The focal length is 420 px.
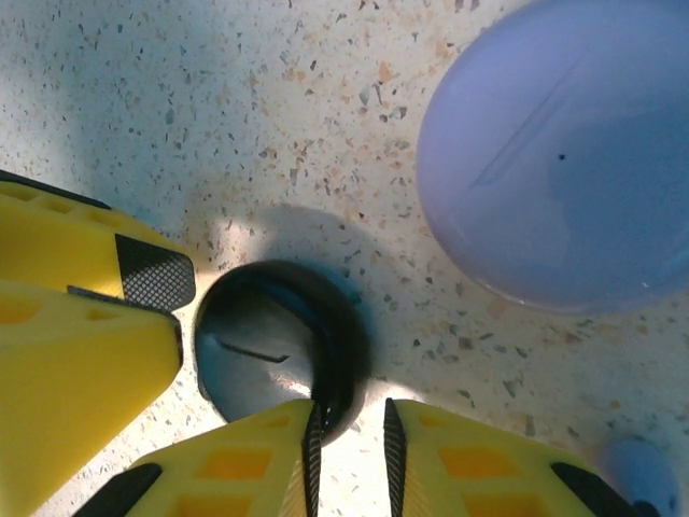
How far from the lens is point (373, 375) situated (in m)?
0.107

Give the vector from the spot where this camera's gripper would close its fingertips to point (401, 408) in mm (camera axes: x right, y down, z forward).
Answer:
(9, -6, -12)

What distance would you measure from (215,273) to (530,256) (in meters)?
0.098

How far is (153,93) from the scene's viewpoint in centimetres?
13.7

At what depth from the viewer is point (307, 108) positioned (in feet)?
0.346

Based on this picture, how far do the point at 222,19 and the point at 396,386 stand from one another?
10.9cm

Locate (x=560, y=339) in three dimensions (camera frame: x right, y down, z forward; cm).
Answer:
(4.2, 1.5, 8.2)

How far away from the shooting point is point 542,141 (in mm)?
61

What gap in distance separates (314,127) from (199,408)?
10.6cm

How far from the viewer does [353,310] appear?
104mm

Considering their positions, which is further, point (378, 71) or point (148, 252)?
point (148, 252)

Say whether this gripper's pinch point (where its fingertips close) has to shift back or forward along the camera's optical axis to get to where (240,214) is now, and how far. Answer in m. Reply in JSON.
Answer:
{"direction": "forward", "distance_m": 0.031}

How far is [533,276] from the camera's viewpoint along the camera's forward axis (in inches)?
2.53

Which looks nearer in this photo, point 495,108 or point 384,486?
point 495,108

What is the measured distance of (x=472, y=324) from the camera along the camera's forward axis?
9.1cm

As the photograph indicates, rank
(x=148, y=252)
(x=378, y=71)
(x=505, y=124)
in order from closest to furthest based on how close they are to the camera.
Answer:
1. (x=505, y=124)
2. (x=378, y=71)
3. (x=148, y=252)

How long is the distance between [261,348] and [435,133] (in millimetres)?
62

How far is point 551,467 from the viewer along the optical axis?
0.060m

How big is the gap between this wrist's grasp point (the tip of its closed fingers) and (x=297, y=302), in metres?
0.029

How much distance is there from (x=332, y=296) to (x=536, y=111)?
2.25 inches

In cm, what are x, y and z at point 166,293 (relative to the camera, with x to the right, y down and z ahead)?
(-5.2, 0.9, 12.1)

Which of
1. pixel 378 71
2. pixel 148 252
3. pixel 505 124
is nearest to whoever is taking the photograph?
pixel 505 124

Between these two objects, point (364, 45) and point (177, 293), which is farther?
point (177, 293)

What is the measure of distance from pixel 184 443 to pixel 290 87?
8.5cm

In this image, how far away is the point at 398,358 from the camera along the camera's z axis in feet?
0.334

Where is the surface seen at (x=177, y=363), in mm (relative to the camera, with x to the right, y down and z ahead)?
(-37, 22, 92)

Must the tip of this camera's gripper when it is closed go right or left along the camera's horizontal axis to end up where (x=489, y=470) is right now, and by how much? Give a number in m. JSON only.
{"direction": "right", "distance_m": 0.021}
